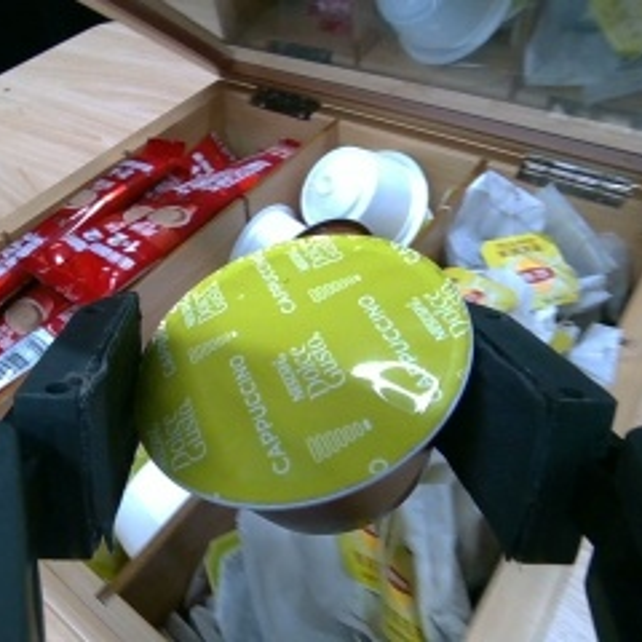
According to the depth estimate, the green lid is 74 mm from the camera.
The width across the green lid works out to 46 mm.
